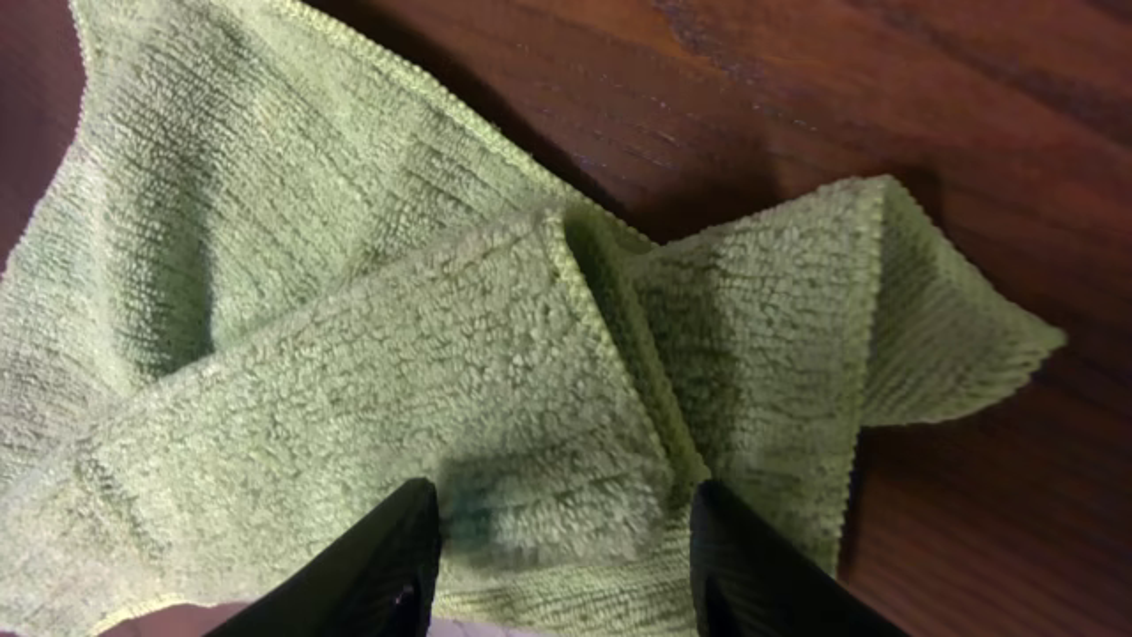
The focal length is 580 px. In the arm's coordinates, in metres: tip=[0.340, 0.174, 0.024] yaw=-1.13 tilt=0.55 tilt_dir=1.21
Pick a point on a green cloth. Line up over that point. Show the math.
Green cloth: at (331, 310)
Spot straight below the gripper: (559, 527)
Error right in the picture ≈ -0.044 m
Error up in the picture ≈ 0.036 m
Picture right, in the arm's axes = (cos(yaw), sin(yaw)) = (cos(-1.13), sin(-1.13)) = (0.427, -0.904)
Picture up, in the arm's axes = (-sin(yaw), cos(yaw)) = (0.904, 0.427)
Move = error right * picture right + error up * picture up = -0.044 * (0.427, -0.904) + 0.036 * (0.904, 0.427) = (0.014, 0.055) m
New position = tip + move = (0.340, 0.174) + (0.014, 0.055) = (0.354, 0.229) m
Distance to move = sqrt(0.014^2 + 0.055^2) = 0.057 m
Lined up before the move (within 0.02 m)? 0.057 >= 0.02, so no
